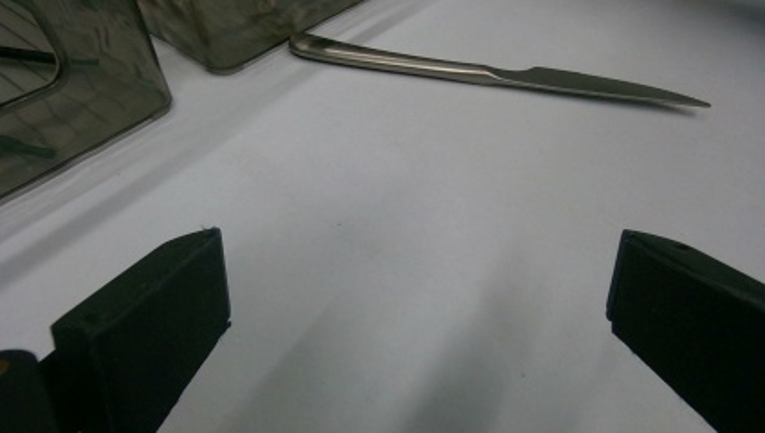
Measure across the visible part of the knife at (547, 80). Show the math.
Actual span ≈ 23.2 cm
Endpoints: (289, 44), (710, 104)
Span in pixels = √((710 - 289)² + (104 - 44)²) = 425 px
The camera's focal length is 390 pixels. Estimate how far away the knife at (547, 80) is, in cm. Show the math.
Depth = focal length · actual span / span in pixels = 390 · 23.2 / 425 = 21.3 cm
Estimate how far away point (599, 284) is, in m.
0.147
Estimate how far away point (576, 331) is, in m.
0.134
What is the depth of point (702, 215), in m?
0.174
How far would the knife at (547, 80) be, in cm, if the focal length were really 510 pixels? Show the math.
Depth = focal length · actual span / span in pixels = 510 · 23.2 / 425 = 27.8 cm
